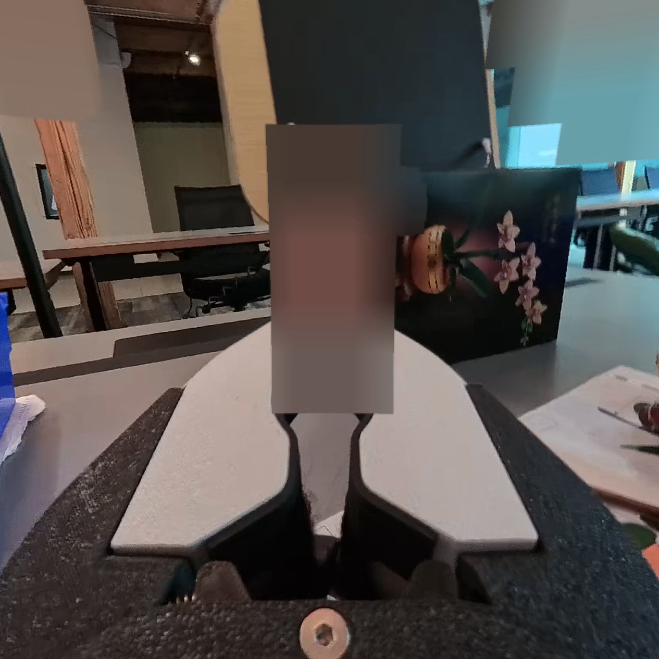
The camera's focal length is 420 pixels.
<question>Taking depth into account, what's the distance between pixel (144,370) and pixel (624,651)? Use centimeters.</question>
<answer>around 48.1 cm</answer>
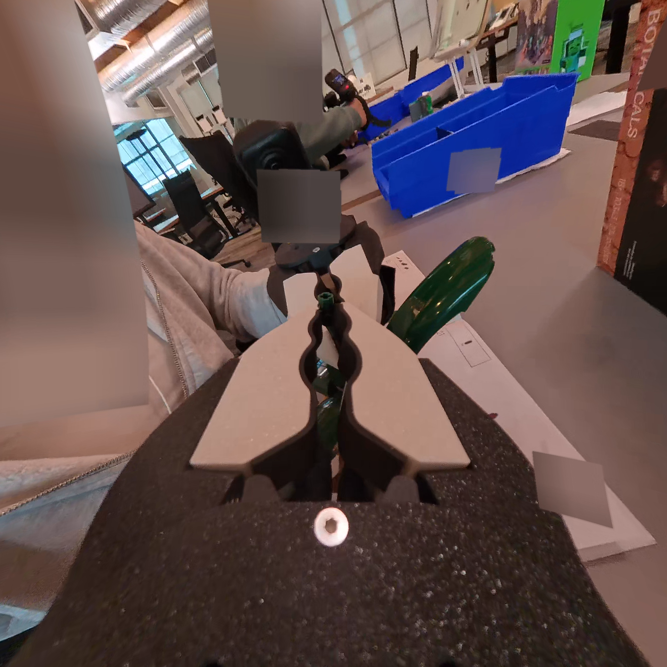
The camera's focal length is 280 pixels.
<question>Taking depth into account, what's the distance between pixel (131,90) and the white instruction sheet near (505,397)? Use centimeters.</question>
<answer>around 699.8 cm</answer>
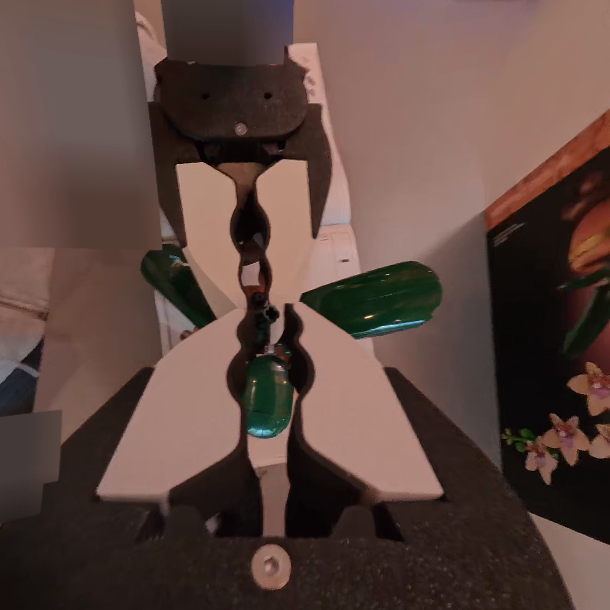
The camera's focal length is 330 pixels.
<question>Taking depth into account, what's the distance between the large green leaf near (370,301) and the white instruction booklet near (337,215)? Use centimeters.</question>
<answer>around 17.4 cm</answer>
